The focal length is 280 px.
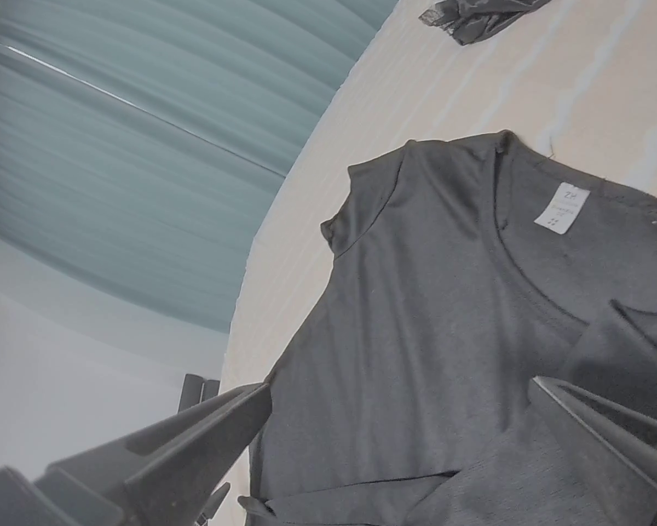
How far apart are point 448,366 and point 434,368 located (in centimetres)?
1.2

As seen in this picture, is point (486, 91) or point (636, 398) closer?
point (636, 398)

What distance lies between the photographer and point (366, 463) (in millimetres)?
205

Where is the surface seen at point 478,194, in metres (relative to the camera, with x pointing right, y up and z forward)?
(0.111, 0.051, 0.189)

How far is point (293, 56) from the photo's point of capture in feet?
4.27

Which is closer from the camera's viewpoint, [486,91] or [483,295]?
[483,295]

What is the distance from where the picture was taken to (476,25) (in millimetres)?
243

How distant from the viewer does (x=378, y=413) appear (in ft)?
0.70

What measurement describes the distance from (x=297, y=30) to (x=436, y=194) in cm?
152.3

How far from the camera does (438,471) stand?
5.63 inches

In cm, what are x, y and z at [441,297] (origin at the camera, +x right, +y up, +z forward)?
(8.1, -2.6, 19.6)

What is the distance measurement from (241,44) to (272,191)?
87.1 centimetres

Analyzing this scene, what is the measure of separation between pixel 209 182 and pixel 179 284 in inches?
38.01

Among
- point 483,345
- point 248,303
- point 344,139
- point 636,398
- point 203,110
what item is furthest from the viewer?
point 203,110

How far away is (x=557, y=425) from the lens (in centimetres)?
6.1

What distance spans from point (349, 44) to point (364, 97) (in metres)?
0.96

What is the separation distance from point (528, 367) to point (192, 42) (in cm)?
182.9

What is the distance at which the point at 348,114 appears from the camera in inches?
28.11

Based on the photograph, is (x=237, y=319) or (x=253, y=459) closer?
(x=253, y=459)

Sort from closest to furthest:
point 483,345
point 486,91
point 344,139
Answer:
point 483,345 → point 486,91 → point 344,139

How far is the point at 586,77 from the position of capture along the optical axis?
0.402ft

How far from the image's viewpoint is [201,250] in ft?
6.78

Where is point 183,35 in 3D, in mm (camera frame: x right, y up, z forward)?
(-828, 1148, 1185)
